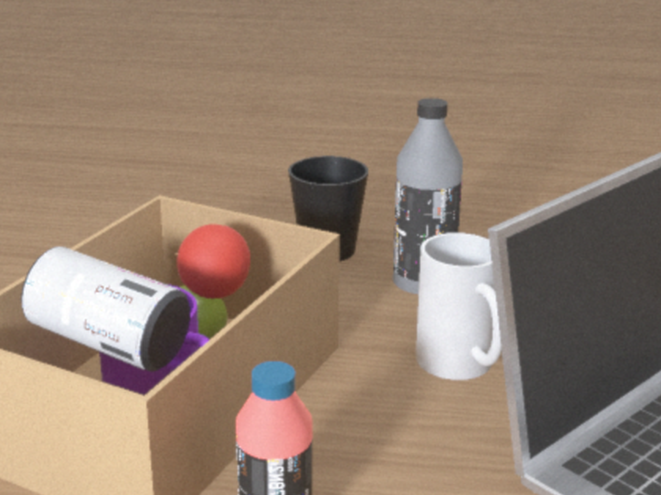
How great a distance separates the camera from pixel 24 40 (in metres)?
2.05

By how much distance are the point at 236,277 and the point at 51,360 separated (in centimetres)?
18.1

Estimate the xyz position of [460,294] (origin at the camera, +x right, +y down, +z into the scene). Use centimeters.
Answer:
(11.3, 4.1, 90.6)

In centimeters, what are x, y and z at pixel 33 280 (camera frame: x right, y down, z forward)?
(-23.2, 2.6, 79.3)

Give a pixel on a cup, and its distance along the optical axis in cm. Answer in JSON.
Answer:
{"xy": [329, 200], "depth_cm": 110.8}

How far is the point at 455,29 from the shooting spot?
83.78 inches

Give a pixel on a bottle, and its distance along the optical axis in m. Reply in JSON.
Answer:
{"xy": [274, 459], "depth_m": 0.710}

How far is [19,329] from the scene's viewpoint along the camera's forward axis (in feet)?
2.82

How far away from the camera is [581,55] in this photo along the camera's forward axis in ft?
6.37

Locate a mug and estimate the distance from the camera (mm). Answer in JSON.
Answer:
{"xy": [457, 307], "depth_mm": 912}

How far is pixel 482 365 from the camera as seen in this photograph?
946 mm

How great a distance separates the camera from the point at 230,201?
130.6 cm

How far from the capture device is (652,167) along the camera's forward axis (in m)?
0.88

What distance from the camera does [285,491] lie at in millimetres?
724
